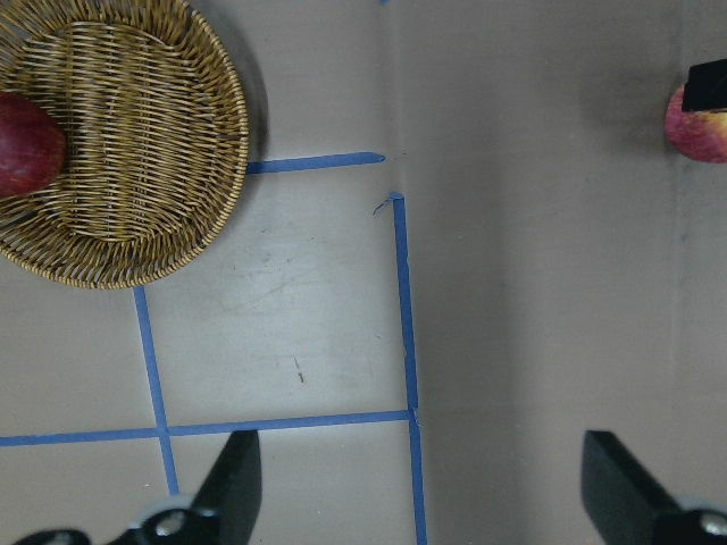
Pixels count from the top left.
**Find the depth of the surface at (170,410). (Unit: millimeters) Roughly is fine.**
509

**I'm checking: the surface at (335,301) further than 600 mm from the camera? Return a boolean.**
false

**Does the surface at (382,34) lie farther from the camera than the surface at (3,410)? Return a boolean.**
false

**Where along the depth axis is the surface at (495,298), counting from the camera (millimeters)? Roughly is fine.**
477

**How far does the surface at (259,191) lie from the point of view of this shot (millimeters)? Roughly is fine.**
457

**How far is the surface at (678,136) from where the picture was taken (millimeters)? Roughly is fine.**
416

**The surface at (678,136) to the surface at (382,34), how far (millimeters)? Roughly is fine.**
248

